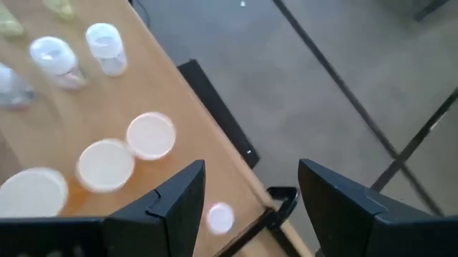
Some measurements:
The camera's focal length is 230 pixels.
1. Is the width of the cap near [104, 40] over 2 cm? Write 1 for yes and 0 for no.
1
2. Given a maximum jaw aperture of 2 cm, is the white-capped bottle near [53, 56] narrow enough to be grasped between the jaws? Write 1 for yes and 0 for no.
0
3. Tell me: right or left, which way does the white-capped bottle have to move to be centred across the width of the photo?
Right
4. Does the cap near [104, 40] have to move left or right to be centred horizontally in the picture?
Right
